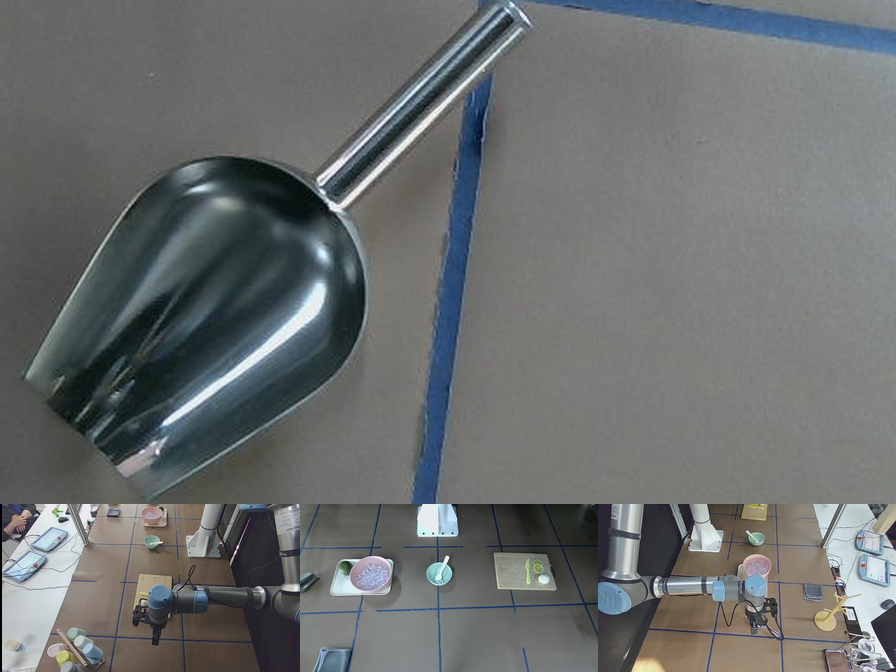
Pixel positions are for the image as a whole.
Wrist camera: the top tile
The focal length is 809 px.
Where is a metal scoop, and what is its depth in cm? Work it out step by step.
Pixel: (215, 315)
Edges: (85, 437), (515, 6)
Apparent size = sqrt((515 - 85)^2 + (437 - 6)^2) = 609 px
Physical size ≈ 23.1 cm
Depth = focal length * physical size / apparent size = 809 * 23.1 / 609 = 30.7 cm
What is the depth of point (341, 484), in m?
0.340
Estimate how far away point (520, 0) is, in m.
0.336
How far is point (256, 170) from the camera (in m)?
0.296
